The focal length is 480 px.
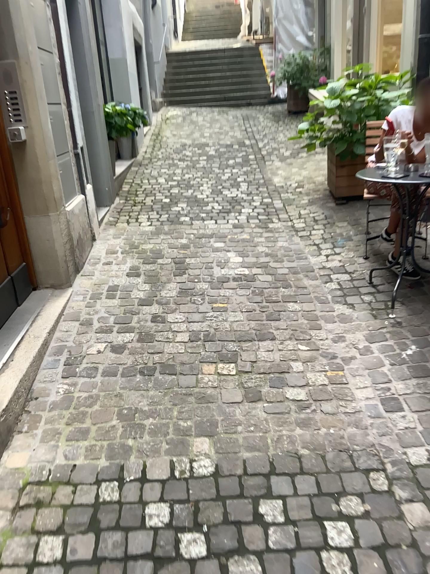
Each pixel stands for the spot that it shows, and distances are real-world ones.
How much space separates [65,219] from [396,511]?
8.16ft

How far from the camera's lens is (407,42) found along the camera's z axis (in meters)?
4.16

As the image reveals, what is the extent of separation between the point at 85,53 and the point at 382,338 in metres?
3.66

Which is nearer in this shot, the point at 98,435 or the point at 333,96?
the point at 98,435

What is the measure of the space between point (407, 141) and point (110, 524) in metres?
2.42

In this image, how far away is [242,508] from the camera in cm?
164

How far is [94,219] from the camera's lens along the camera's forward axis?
4.05 m

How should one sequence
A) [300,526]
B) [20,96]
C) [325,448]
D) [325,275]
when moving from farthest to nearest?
[325,275], [20,96], [325,448], [300,526]

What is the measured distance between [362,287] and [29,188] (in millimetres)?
2136

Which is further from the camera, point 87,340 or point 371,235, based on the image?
point 371,235

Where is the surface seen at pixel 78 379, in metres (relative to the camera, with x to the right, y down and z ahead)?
(-0.65, 0.47, 2.28)

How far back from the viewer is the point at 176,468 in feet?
5.88

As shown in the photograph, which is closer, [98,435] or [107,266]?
[98,435]

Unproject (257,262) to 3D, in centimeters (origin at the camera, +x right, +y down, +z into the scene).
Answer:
(31, -13, 344)

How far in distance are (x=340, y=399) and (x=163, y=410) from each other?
0.78 metres

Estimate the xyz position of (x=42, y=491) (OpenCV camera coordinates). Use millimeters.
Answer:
(-611, 749, 1709)

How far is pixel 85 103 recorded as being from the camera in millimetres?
4230

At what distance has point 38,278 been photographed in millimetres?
2973

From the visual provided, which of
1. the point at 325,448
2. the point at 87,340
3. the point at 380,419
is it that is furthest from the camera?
the point at 87,340

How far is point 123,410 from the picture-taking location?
6.84 feet

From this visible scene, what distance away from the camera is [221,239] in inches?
151

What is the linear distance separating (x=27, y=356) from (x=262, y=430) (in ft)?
3.81

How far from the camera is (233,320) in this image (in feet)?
8.96
